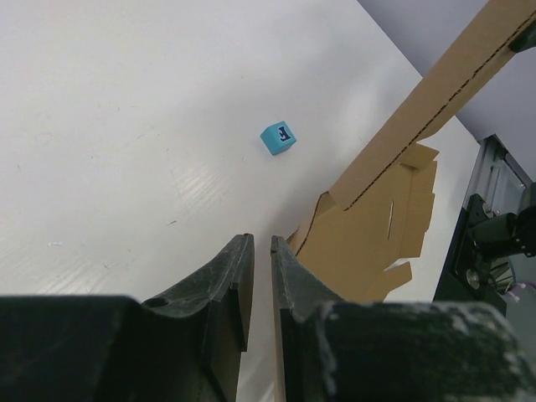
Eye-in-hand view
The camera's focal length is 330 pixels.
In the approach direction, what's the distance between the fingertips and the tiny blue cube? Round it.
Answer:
0.21 metres
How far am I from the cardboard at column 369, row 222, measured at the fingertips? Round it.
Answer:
0.28 metres
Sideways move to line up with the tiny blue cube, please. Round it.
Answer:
0.01 metres to the right
